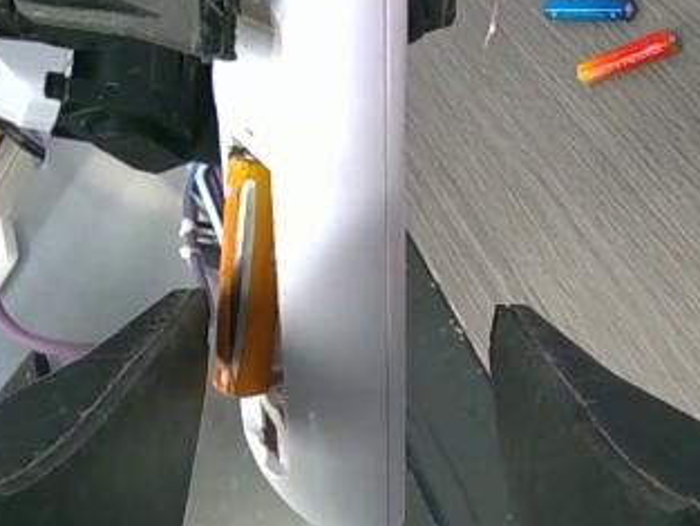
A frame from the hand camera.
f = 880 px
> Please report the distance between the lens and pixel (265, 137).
The distance between the lens and pixel (265, 137) is 12.8 cm.
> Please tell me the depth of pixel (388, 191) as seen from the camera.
The camera sees pixel (388, 191) at a depth of 12.0 cm.
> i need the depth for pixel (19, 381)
In this image, the depth of pixel (19, 381) is roughly 72.3 cm.
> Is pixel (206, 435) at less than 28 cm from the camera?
No
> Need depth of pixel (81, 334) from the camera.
The distance between the lens and pixel (81, 334) is 68.4 cm.
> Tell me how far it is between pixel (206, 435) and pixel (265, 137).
In the real scene, pixel (206, 435) and pixel (265, 137) are separated by 44.0 cm, point to point.
